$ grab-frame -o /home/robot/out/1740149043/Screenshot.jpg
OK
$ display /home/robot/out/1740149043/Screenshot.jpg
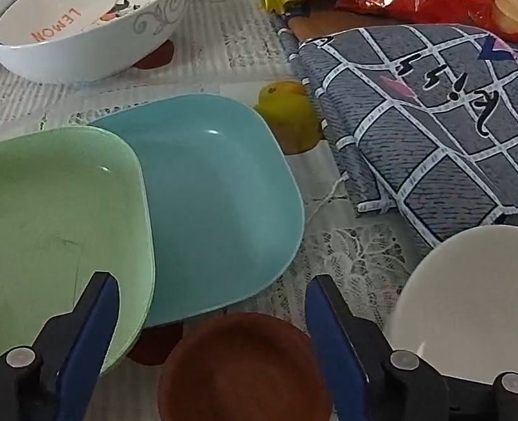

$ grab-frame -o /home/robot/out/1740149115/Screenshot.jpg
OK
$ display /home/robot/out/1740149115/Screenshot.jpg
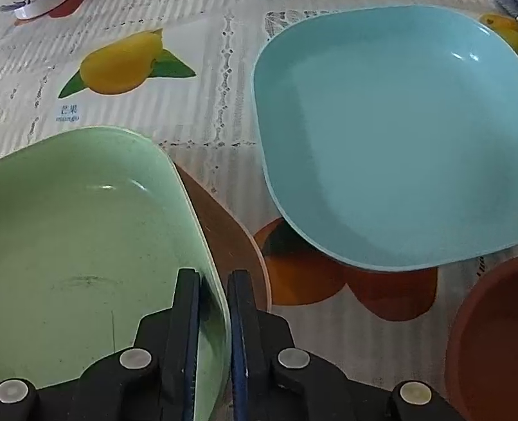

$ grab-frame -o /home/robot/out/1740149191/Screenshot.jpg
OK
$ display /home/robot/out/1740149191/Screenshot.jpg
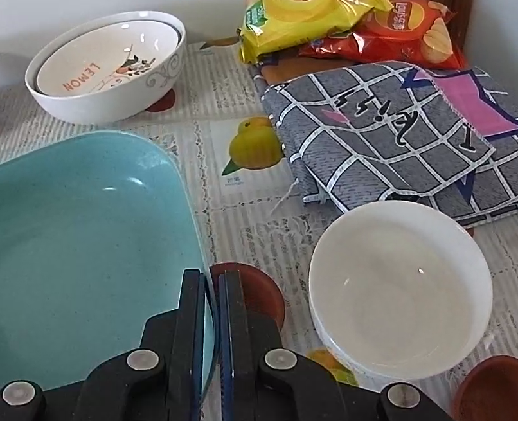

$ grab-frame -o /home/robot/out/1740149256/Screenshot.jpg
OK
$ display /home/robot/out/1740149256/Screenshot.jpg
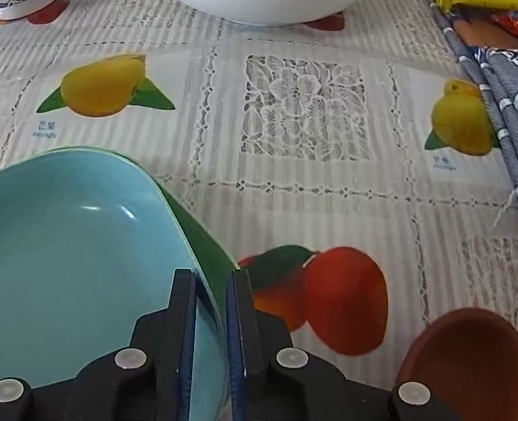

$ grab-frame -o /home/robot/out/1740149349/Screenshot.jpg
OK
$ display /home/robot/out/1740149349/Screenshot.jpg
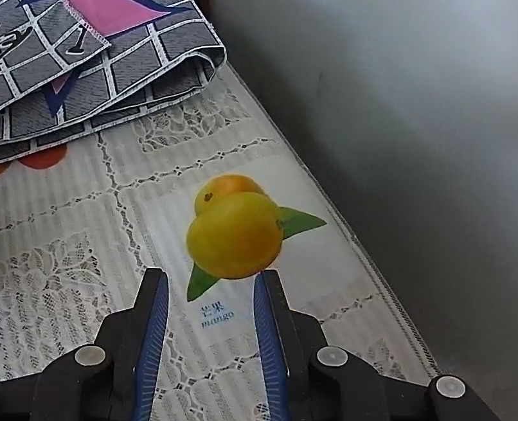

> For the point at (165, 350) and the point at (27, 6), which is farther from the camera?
point at (27, 6)
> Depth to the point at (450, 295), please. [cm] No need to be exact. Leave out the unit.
34
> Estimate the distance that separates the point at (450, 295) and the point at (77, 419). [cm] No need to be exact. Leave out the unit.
35
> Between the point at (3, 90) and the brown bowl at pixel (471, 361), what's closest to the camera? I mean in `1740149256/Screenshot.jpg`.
brown bowl at pixel (471, 361)
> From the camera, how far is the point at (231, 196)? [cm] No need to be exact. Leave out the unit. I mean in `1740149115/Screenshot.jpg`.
18
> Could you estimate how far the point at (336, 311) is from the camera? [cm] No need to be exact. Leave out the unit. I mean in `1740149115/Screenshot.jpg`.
15
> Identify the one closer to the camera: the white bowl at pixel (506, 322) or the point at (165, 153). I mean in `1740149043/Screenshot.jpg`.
white bowl at pixel (506, 322)
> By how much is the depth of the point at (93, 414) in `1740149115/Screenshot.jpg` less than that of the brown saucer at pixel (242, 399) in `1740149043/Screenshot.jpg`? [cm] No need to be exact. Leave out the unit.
10
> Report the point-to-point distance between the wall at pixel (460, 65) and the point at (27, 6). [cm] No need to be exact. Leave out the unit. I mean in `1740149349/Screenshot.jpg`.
35
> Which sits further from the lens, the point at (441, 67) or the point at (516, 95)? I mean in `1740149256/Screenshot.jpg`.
point at (441, 67)
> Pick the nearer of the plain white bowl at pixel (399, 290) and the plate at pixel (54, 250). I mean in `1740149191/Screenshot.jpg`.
plate
